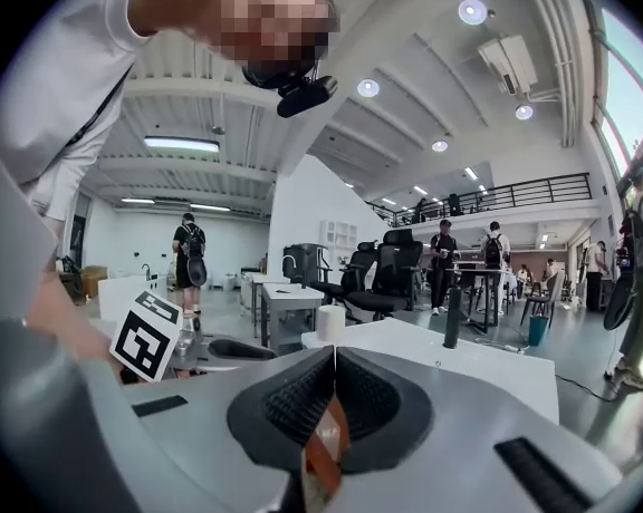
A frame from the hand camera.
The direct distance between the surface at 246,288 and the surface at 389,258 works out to 2.53 m.
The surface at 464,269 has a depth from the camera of 1.67 m.
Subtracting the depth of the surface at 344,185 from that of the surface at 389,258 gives -2.88 m.
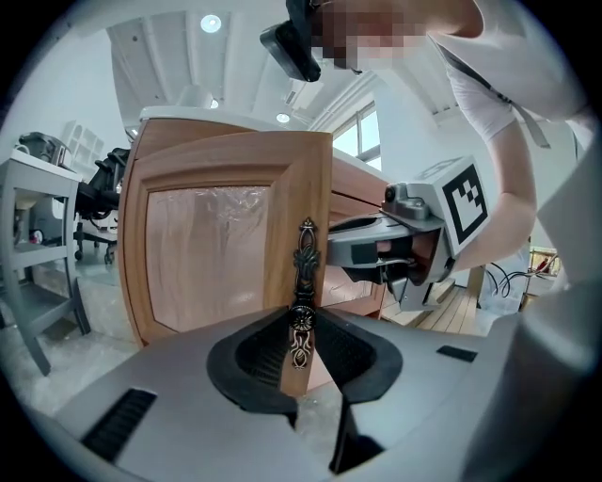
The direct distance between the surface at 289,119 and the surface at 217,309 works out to 6.94 m.
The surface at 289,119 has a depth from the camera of 4.84 m.
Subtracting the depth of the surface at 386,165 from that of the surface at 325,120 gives 1.92 m.
